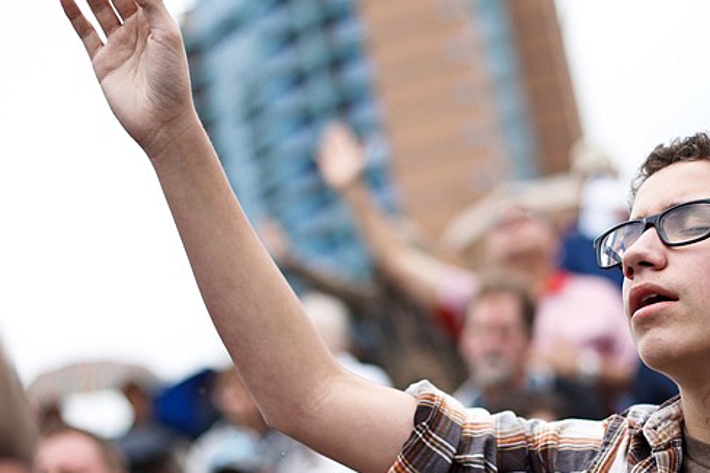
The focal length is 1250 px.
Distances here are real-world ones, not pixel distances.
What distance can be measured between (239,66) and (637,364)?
38175 millimetres

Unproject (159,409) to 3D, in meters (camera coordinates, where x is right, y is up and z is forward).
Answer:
(-1.11, -0.98, 7.13)

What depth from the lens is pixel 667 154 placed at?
2.12 m

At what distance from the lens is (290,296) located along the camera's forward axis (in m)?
1.94

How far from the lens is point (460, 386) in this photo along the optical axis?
5.73 meters

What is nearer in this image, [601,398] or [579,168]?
[601,398]

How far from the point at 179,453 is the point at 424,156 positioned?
120ft

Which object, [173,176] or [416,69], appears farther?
[416,69]

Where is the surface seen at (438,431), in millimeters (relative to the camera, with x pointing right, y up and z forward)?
(130, -303, 1941)

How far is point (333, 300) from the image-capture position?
21.7ft

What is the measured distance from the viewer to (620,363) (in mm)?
4420

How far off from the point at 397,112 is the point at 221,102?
6.06 metres

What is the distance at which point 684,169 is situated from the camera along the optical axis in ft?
6.68

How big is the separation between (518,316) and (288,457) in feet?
5.56

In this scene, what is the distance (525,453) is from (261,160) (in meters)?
41.4

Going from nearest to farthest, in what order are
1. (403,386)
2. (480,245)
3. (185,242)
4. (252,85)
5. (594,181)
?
(185,242)
(594,181)
(403,386)
(480,245)
(252,85)

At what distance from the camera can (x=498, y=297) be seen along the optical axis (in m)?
4.42

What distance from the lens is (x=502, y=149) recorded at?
1745 inches

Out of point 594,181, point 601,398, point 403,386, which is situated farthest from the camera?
point 403,386

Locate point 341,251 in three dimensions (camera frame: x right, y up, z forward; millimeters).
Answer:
(-471, -498, 42883)

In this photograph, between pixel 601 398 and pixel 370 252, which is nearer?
pixel 601 398

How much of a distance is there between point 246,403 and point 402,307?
96cm

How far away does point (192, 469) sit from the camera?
635cm
